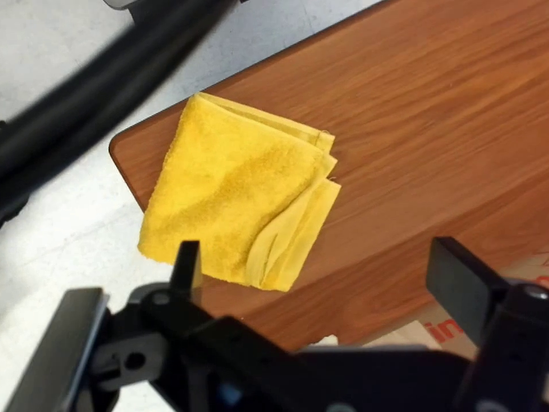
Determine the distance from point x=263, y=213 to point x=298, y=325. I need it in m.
About 0.141 metres.
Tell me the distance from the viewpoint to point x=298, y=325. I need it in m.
About 0.463 metres.
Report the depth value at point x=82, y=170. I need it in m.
About 1.056 metres.
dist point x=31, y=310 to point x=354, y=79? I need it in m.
About 1.128 metres.
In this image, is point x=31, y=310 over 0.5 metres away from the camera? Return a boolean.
True
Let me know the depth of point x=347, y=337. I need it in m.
About 0.476 metres.
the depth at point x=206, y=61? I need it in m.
About 1.040 metres.
